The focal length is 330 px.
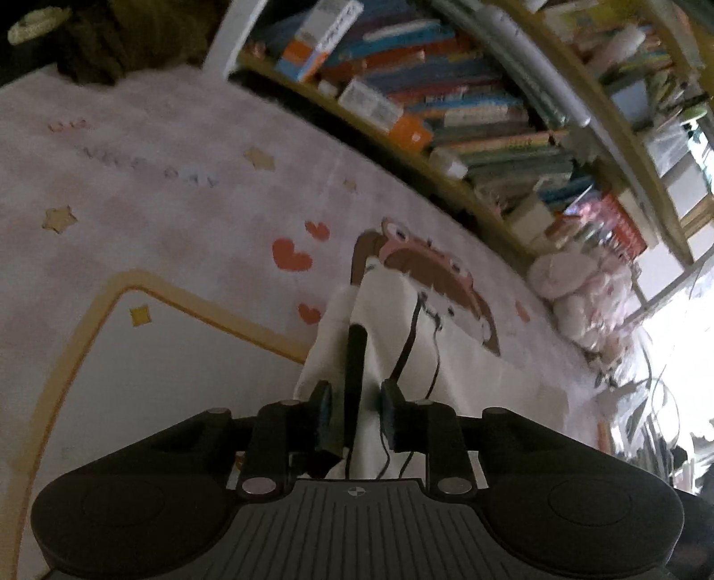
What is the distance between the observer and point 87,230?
154mm

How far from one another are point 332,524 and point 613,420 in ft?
2.075

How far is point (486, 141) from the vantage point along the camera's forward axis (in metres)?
0.469

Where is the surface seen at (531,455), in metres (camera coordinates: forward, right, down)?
(0.065, 0.040, 0.034)

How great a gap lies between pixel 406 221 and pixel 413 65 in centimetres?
25.6

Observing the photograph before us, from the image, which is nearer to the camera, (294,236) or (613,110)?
(294,236)

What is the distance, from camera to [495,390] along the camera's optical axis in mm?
215

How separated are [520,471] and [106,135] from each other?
1.104 ft

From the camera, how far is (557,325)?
0.510m

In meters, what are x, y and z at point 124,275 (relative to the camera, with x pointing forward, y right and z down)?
(0.157, -0.133, -0.018)

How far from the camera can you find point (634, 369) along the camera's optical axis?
30.15 inches

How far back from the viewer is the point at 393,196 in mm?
406

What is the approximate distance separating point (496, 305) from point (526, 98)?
1.064 feet

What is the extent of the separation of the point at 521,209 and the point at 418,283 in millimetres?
328

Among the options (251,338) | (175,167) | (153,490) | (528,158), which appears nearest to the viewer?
(153,490)

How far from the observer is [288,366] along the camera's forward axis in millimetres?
187

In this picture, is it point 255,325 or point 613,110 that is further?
point 613,110

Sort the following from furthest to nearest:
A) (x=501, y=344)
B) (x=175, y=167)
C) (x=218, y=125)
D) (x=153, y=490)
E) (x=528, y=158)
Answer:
1. (x=528, y=158)
2. (x=501, y=344)
3. (x=218, y=125)
4. (x=175, y=167)
5. (x=153, y=490)

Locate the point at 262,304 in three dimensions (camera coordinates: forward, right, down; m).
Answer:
(0.203, -0.059, -0.002)

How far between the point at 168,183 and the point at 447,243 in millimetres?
330

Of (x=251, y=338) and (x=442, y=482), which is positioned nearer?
(x=442, y=482)

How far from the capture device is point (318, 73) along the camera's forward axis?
1.349 feet

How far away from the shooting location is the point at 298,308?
0.219m
